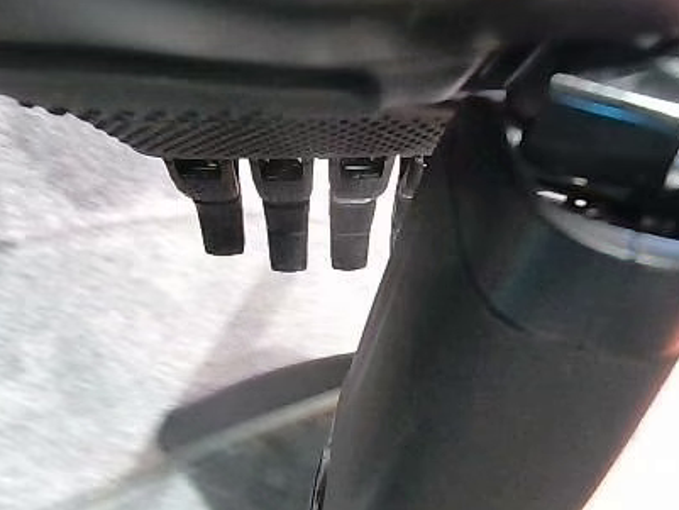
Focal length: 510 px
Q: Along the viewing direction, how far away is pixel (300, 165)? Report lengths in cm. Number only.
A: 15.0
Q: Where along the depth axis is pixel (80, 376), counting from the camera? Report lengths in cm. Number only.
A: 45.8
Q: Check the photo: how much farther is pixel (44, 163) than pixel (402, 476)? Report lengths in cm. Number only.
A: 41.0
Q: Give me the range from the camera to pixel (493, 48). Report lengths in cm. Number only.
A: 5.4
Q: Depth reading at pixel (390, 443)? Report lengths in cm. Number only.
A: 6.5
